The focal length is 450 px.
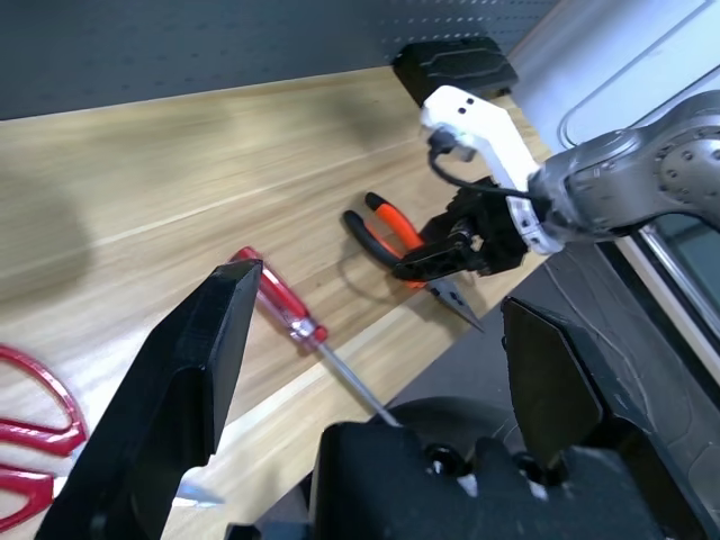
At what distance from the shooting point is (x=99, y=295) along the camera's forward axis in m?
0.262

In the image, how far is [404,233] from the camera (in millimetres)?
396

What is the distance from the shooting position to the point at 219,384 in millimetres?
85

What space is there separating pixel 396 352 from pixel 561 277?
143.5 cm

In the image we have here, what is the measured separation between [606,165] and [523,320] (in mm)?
194

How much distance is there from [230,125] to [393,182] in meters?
0.158

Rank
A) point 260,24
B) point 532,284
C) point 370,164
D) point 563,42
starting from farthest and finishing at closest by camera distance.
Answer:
point 532,284 → point 563,42 → point 370,164 → point 260,24

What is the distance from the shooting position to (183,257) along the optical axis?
0.298m

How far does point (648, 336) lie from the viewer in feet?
5.599

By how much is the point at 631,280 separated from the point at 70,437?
198.6 centimetres

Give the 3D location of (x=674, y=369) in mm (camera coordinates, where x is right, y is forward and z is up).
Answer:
(1216, 1693, -377)

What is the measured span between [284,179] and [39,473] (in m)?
0.250

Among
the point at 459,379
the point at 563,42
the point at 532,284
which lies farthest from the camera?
the point at 532,284

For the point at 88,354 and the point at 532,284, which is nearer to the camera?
the point at 88,354

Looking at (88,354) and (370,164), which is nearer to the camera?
(88,354)

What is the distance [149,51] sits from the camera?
0.295 m

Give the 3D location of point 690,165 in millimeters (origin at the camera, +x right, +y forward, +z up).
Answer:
(173, 230, 55)

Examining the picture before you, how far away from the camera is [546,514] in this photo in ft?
0.183

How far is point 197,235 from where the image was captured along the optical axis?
0.309 m

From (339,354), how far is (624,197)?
0.688ft

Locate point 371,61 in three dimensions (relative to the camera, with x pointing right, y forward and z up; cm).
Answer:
(1.5, 48.3, 22.9)

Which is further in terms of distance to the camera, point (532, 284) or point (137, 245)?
point (532, 284)

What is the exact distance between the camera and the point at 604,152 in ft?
0.866
